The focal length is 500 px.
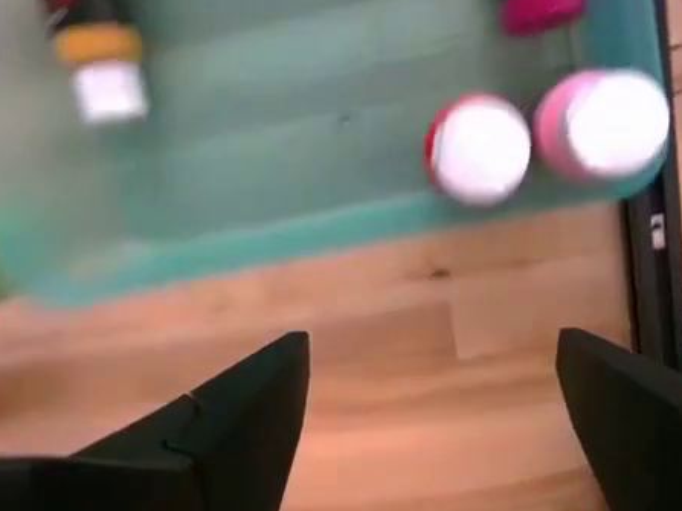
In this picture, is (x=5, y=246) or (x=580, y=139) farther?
(x=5, y=246)

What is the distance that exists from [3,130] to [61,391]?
0.146 m

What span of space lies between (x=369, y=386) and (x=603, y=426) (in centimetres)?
19.3

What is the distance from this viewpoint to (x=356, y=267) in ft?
0.837

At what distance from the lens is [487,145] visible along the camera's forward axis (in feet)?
0.474

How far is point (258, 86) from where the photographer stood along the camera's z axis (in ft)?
0.797

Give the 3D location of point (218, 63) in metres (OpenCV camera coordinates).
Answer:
(-0.057, -0.091, 0.244)

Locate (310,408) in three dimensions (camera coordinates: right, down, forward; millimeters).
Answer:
(-16, 85, 278)

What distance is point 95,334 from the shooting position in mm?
290

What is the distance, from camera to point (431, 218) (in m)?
0.243

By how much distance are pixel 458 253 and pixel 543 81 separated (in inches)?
3.54

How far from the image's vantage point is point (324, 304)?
263 mm

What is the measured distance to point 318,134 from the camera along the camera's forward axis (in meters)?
0.243

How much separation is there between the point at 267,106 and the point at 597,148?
16.2 cm

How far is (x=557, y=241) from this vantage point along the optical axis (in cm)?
23.4

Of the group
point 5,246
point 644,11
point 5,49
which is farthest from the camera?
point 5,246

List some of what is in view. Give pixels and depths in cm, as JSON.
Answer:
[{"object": "white cap", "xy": [479, 148], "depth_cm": 14.5}, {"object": "pink bottle", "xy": [603, 124], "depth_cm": 12.6}]

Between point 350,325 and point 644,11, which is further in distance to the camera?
point 350,325
